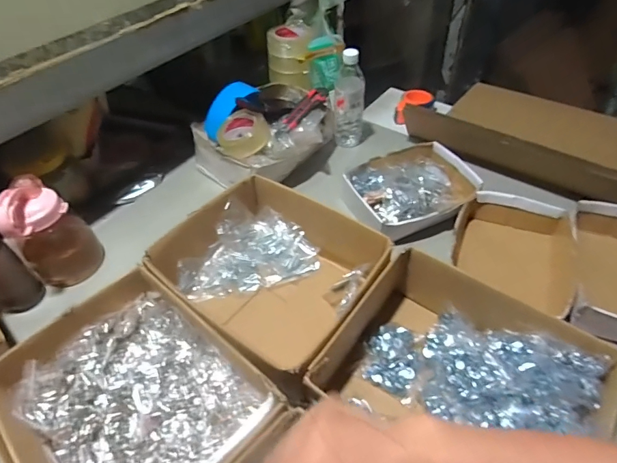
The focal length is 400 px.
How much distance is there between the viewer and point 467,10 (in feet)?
6.235

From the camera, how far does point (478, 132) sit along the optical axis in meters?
0.841

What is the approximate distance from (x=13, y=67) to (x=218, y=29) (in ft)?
1.433

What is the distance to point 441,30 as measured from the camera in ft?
6.564

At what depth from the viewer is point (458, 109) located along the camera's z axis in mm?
1169

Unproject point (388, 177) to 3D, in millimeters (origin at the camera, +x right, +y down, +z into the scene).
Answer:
(164, -111, 822)

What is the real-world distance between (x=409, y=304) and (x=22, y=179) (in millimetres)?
671

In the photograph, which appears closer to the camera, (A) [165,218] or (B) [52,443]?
(B) [52,443]

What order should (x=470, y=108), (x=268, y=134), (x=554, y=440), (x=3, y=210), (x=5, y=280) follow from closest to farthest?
(x=554, y=440) → (x=3, y=210) → (x=5, y=280) → (x=268, y=134) → (x=470, y=108)

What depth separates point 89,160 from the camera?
3.109 ft

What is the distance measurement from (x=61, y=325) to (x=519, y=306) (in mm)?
635

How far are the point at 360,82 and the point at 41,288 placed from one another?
0.752m

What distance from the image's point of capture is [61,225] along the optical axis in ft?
2.348

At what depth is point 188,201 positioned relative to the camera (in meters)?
0.934

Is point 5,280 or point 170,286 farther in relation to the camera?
point 5,280

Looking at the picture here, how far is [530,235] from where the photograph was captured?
76.4 cm

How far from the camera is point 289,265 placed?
722 millimetres

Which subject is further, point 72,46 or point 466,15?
point 466,15

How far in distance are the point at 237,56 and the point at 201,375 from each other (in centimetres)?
90.2

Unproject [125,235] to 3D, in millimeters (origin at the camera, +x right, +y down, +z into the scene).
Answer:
(-404, 10, 876)

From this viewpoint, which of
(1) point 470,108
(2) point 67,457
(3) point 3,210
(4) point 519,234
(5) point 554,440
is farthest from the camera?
(1) point 470,108

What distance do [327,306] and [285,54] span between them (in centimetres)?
64.2

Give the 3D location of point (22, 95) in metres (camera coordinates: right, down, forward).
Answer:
(-0.478, -0.226, 0.661)
